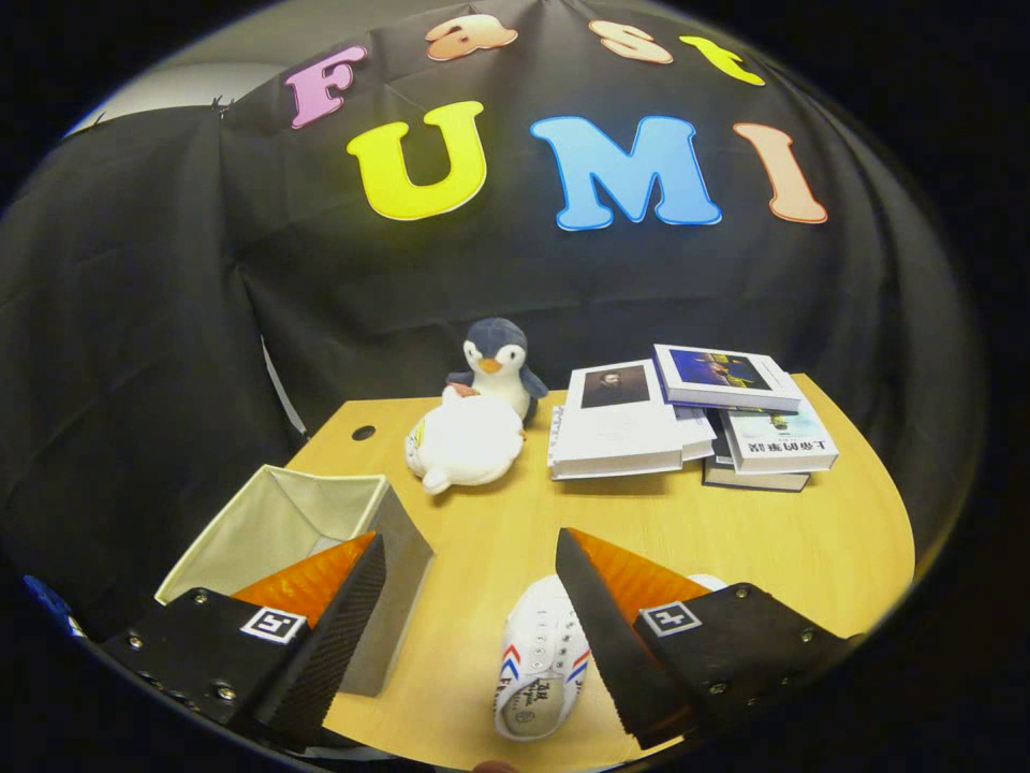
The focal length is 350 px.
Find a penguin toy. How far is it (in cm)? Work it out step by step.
Pixel: (499, 377)
Edge pixels: (464, 348), (544, 384)
Size in pixels = sqrt((544 - 464)^2 + (384 - 348)^2) = 88 px
Physical size: about 15.3 cm
Distance = focal length * physical size / size in pixels = 350 * 15.3 / 88 = 60.9 cm
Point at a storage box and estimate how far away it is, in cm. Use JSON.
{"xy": [294, 513], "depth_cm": 41.6}
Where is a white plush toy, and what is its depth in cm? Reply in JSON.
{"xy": [466, 438], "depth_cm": 49.8}
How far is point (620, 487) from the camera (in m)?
0.453
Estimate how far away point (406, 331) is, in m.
0.867
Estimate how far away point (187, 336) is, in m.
0.736
